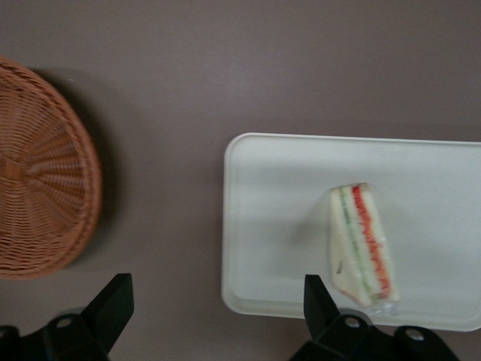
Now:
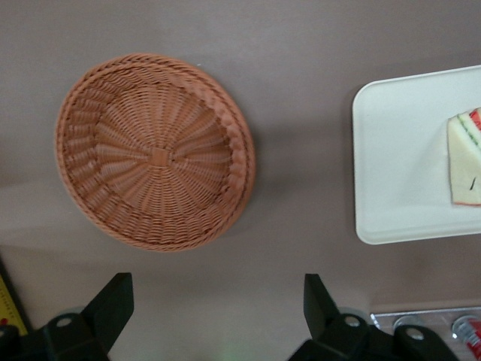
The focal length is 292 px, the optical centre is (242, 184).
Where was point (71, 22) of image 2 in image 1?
out of view
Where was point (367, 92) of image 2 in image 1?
[243, 142]
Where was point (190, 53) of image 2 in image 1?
[61, 65]
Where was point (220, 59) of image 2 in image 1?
[92, 77]
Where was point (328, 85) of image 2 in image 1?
[203, 127]
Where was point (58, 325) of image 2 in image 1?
on the gripper
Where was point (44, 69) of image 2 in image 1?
out of view
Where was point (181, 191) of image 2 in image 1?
[34, 211]
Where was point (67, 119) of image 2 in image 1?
out of view
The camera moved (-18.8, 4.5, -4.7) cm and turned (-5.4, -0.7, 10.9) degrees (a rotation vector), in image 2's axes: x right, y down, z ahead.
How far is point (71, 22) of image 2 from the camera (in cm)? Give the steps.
Match in image 1: out of view, so can't triangulate
Depth by eye ≈ 41.3 cm
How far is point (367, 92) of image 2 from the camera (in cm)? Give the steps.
Match in image 1: (243, 142)
Lens distortion: small
Corrected for the turn = (243, 142) rotated by (5.4, 0.7, -10.9) degrees = (236, 114)
Parallax in x = 236 − 367 = -131 px
Pixels from centre = 236 − 242 = -6 px
Depth = (focal length × move right − pixels from centre × move ahead) / parallax = (292 × (-18.8) − (-6) × (-4.7)) / (-131) = (-5489.6 − 28.2) / (-131) = -5517.8 / (-131) = 42.1 cm
